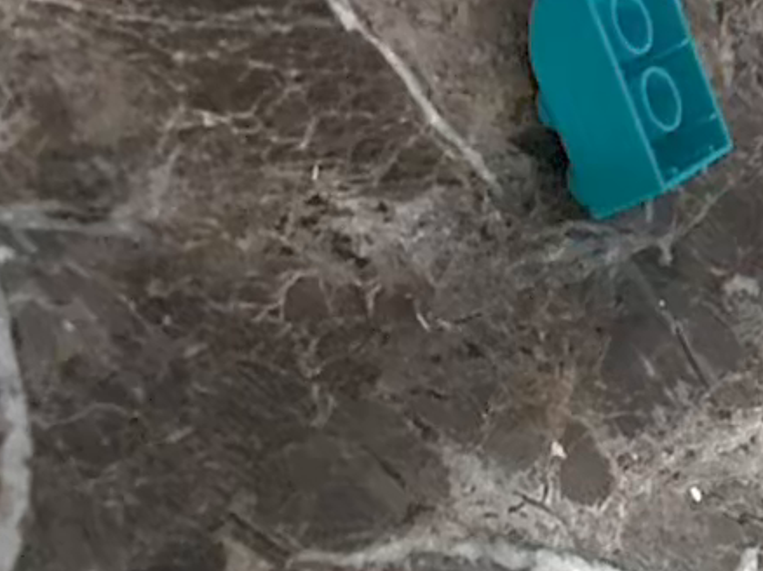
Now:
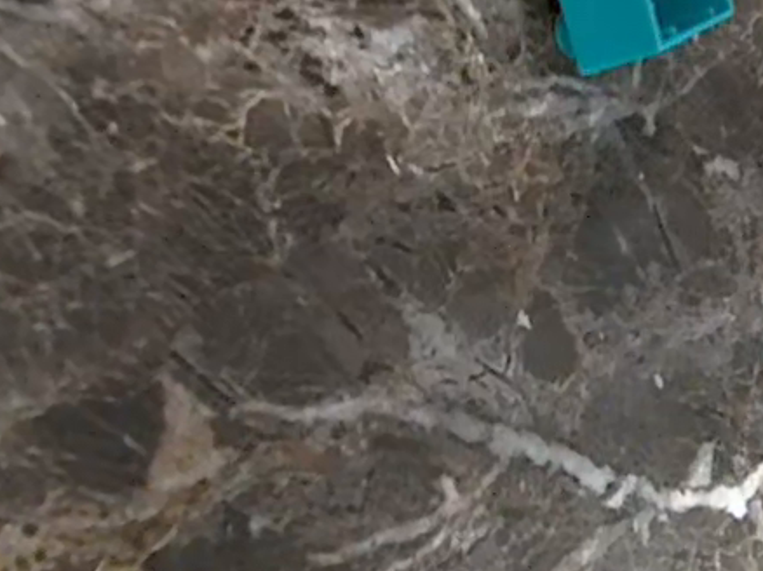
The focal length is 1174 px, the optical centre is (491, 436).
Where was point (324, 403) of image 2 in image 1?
[373, 546]
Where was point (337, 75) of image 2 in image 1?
[365, 248]
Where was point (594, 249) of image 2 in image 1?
[621, 376]
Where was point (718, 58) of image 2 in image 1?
[728, 184]
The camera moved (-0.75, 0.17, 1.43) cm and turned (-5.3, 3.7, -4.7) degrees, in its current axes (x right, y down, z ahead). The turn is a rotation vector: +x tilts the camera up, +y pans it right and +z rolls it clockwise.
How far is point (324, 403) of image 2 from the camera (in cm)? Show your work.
In image 1: (373, 546)
Lens distortion: small
Corrected for the turn = (373, 546) rotated by (5.3, -3.7, 4.7) degrees = (292, 424)
Parallax in x = 292 − 324 = -32 px
Pixels from centre = 292 − 491 = -199 px
Depth = (focal length × move right − pixels from centre × move ahead) ÷ parallax = (1174 × (-0.75) − (-199) × 1.43) ÷ (-32) = (-880.5 − (-284.57)) ÷ (-32) = -595.93 ÷ (-32) = 18.6 cm
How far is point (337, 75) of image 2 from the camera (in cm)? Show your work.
In image 1: (365, 248)
Lens distortion: small, but non-square pixels can throw off triangulation
Estimated depth ≈ 19.1 cm
